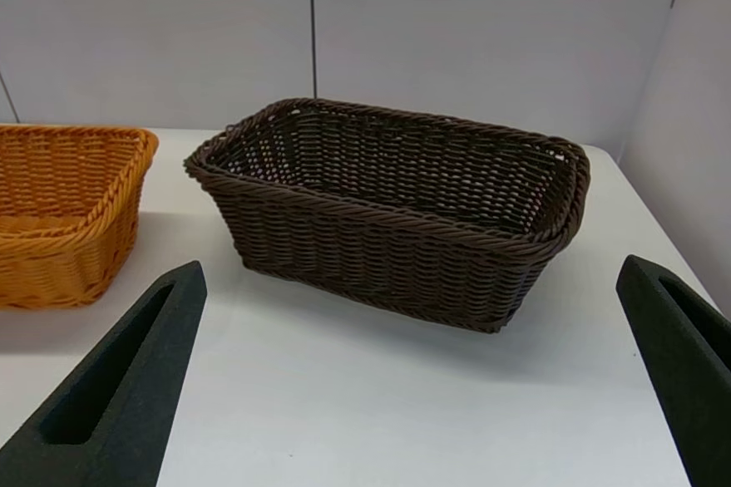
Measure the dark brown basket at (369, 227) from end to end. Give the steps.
Actual size ~ 26.7 cm
Edge pixels: (185, 166), (567, 244)
Size in the image = sqrt((567 - 185)**2 + (244 - 166)**2) = 390 px
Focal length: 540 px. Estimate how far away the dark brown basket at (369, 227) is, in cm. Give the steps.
Depth = focal length * actual size / size in the image = 540 * 26.7 / 390 = 37.0 cm
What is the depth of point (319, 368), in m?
0.359
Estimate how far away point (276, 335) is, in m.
0.385
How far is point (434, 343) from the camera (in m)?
0.378
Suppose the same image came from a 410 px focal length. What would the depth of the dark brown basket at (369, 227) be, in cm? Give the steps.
Depth = focal length * actual size / size in the image = 410 * 26.7 / 390 = 28.1 cm
